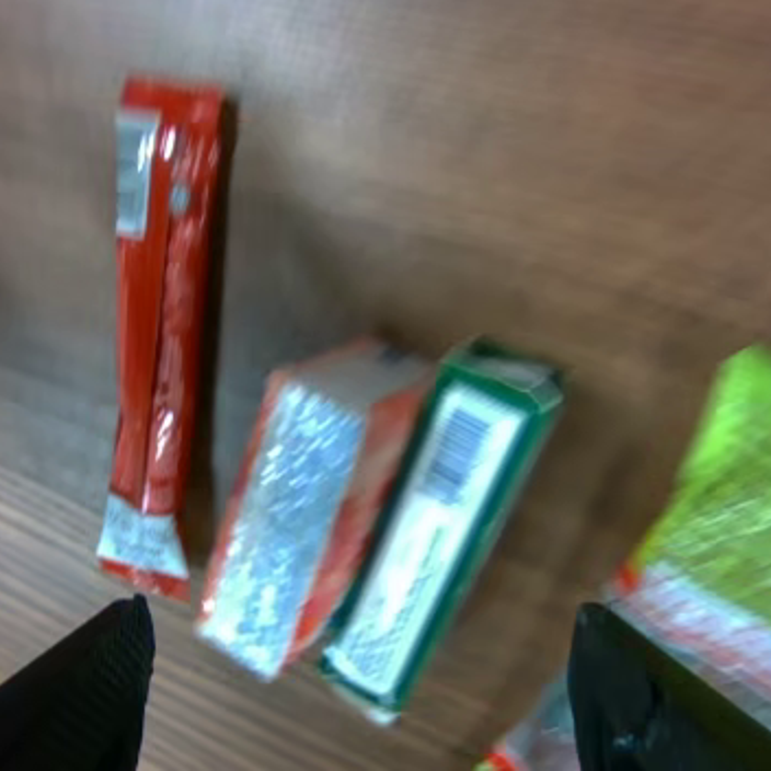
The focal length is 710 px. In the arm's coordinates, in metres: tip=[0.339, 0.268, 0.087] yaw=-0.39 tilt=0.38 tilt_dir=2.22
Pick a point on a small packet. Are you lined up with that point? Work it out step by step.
Small packet: pixel (344, 399)
Where the gripper would land: (456, 470)
Offset right in the picture: about -0.021 m
Offset up in the picture: about 0.016 m
Picture right, in the arm's axes = (cos(yaw), sin(yaw)) = (cos(-0.39), sin(-0.39)) = (0.925, -0.380)
Picture up, in the arm's axes = (-sin(yaw), cos(yaw)) = (0.380, 0.925)
Move = offset right * picture right + offset up * picture up = -0.021 * (0.925, -0.380) + 0.016 * (0.380, 0.925) = (-0.013, 0.023) m
New position = tip + move = (0.339, 0.268) + (-0.013, 0.023) = (0.326, 0.291) m
Distance to move = sqrt((-0.013)^2 + 0.023^2) = 0.026 m
Lined up (within 0.02 m)? 0.026 >= 0.02, so no
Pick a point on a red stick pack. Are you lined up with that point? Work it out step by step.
Red stick pack: pixel (169, 114)
Where the gripper would land: (456, 470)
Offset right in the picture: about -0.087 m
Offset up in the picture: about 0.079 m
Picture right, in the arm's axes = (cos(yaw), sin(yaw)) = (cos(-0.39), sin(-0.39)) = (0.925, -0.380)
Picture up, in the arm's axes = (-sin(yaw), cos(yaw)) = (0.380, 0.925)
Move = offset right * picture right + offset up * picture up = -0.087 * (0.925, -0.380) + 0.079 * (0.380, 0.925) = (-0.050, 0.106) m
New position = tip + move = (0.339, 0.268) + (-0.050, 0.106) = (0.289, 0.374) m
Distance to move = sqrt((-0.050)^2 + 0.106^2) = 0.117 m
Lined up (within 0.02 m)? 0.117 >= 0.02, so no
